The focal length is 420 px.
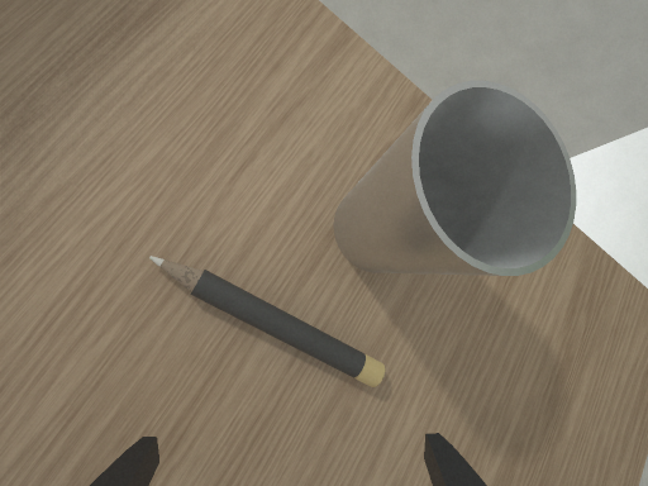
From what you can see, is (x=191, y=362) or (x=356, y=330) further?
(x=356, y=330)

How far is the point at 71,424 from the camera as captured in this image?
0.203 m

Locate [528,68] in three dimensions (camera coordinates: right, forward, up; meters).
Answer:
(0.288, 0.598, 0.246)

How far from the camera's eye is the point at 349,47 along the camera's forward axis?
11.42 inches

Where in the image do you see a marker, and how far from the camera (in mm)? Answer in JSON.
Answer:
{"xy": [275, 322], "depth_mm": 228}

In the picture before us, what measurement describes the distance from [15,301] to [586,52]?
2.114 feet

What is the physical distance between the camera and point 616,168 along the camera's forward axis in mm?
1749

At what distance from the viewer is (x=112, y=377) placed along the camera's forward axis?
211 millimetres

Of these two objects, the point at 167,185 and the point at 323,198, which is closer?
the point at 167,185

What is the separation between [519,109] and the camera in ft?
0.602

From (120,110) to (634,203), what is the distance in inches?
81.26

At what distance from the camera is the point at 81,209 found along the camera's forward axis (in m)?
0.219

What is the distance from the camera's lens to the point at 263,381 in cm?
23.6

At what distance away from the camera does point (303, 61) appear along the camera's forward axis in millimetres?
276

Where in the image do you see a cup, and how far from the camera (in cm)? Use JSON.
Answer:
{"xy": [470, 189], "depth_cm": 23.0}

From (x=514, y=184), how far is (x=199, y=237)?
167 millimetres

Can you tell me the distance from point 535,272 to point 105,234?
0.940 feet

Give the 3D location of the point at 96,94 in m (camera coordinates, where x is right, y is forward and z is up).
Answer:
(-0.123, 0.230, 0.081)

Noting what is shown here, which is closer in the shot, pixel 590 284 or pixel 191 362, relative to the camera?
pixel 191 362
